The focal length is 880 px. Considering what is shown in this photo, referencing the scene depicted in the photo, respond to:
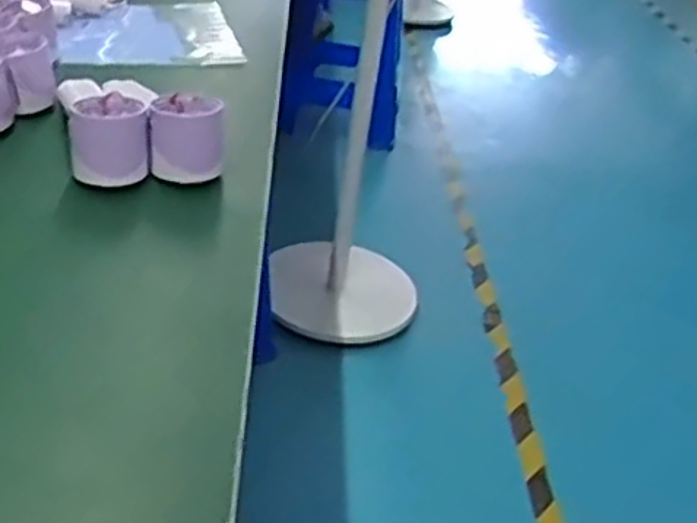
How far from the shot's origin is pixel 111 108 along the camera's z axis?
0.693 metres

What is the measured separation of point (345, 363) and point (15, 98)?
39.25 inches

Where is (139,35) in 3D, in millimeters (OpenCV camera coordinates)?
(-247, -266, 997)

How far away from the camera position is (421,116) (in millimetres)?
2631

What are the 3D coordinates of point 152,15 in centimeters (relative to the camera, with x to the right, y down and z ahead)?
(-24.0, -30.1, 103.6)

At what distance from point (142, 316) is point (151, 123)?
19.5cm

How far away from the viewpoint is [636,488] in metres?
2.076

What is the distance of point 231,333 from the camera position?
562mm

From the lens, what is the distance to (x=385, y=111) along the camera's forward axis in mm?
2346

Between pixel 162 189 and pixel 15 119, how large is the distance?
171 millimetres

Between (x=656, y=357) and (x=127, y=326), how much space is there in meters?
1.677

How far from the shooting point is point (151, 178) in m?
0.703

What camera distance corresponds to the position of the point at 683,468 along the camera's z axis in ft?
6.619

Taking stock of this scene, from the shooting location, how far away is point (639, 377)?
2062 millimetres

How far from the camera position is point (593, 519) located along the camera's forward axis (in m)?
2.087

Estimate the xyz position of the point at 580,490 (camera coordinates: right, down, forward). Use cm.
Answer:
(51.1, 51.2, 210.5)

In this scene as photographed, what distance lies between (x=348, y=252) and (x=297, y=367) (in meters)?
0.364
